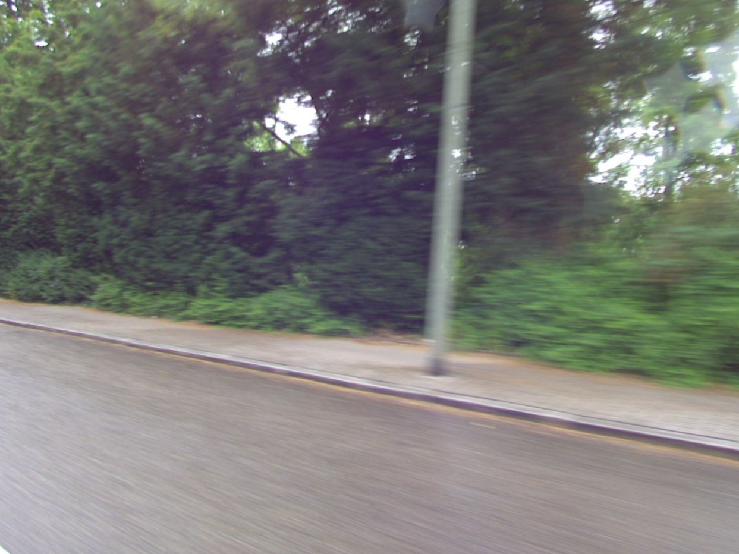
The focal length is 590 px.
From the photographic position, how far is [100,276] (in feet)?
53.5

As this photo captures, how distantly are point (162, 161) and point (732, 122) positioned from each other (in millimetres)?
14093

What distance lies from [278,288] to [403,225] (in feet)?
10.0

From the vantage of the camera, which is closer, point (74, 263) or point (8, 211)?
point (74, 263)

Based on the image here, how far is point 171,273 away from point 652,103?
1368 centimetres

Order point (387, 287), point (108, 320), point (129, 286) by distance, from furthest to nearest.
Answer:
point (129, 286), point (108, 320), point (387, 287)

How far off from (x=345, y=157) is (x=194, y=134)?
3743mm

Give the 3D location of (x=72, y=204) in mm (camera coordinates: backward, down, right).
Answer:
(-15221, -1860, -7928)

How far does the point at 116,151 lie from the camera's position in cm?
1260

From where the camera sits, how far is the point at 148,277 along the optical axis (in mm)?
13651

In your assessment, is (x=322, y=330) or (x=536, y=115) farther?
(x=322, y=330)

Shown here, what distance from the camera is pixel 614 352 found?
7.53 metres

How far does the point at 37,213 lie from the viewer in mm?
18127

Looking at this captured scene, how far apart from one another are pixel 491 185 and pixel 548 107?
51.6 inches

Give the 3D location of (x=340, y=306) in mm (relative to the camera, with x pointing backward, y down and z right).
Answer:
(-10300, 495, -509)

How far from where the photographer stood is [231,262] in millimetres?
11763

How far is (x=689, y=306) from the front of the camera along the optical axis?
7041 mm

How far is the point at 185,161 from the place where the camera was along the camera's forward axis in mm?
11895

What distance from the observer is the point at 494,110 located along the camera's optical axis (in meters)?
8.30

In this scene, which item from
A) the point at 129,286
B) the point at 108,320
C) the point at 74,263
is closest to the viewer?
the point at 108,320

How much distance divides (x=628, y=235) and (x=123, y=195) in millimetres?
10597

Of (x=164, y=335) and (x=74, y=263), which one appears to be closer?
(x=164, y=335)

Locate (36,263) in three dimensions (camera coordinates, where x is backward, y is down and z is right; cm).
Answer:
(-1773, -41, -1033)
